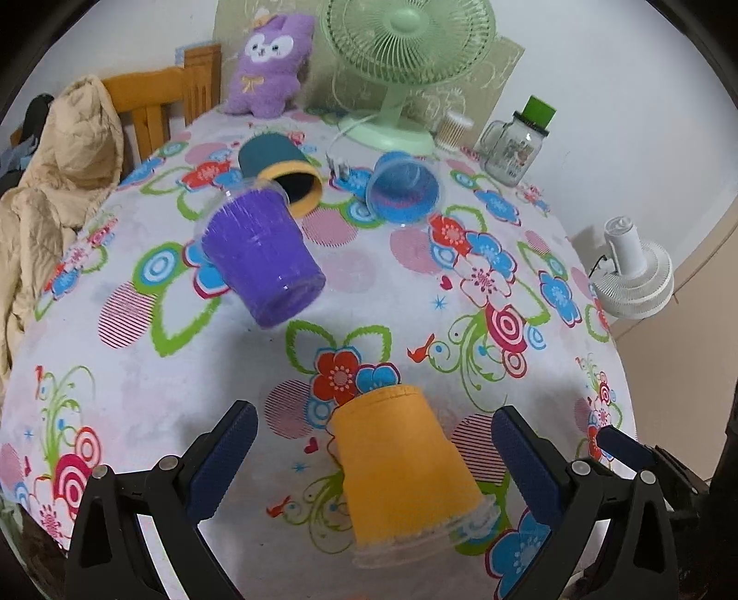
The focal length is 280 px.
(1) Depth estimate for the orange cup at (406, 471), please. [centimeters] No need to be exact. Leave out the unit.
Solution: 11
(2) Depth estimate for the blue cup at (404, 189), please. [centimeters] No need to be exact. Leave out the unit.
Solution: 31
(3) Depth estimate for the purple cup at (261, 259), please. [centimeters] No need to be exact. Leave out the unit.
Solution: 15
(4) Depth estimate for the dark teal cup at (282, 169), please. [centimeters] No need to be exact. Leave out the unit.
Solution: 20
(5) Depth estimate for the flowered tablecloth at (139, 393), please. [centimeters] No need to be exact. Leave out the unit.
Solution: 14
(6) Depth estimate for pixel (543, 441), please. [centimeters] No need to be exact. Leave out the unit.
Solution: 8
